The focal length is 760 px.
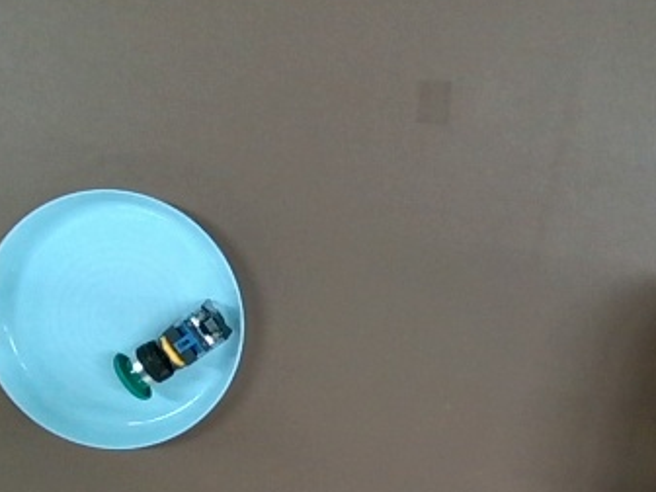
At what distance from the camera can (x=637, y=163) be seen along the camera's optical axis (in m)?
0.53

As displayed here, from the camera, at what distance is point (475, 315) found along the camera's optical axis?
54.3 cm

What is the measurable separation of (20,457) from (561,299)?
416mm

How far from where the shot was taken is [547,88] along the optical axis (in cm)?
53.3

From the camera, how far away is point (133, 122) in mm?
542

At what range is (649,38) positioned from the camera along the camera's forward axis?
529 millimetres

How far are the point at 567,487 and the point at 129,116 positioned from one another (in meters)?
0.42

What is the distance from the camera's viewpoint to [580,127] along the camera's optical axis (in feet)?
1.75

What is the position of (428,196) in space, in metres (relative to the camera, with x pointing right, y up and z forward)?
(0.071, 0.034, 0.540)

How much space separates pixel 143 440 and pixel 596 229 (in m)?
0.36

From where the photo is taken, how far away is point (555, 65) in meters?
0.53

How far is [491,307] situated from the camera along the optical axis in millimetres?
543

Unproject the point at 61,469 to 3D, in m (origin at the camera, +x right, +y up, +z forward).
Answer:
(-0.199, -0.167, 0.558)

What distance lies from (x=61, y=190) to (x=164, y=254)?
0.278ft

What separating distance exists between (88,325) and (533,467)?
34.4 cm

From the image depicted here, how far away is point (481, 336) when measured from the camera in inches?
21.43

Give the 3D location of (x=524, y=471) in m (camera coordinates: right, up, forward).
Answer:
(0.148, -0.170, 0.549)

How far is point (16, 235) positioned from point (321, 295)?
0.21 meters
